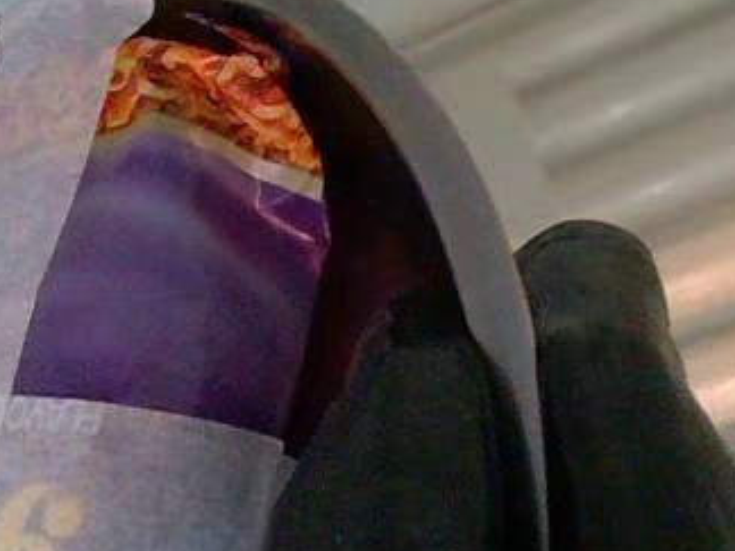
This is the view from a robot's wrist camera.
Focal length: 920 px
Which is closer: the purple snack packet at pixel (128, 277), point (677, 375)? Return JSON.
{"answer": "point (677, 375)"}

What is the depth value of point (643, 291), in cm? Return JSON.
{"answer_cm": 7.9}

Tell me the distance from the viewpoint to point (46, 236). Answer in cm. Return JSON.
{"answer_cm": 10.9}

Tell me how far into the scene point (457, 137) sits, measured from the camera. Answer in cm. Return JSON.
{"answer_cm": 8.9}

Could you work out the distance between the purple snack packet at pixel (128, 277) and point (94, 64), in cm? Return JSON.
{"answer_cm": 3.4}

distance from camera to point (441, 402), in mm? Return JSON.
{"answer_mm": 66}

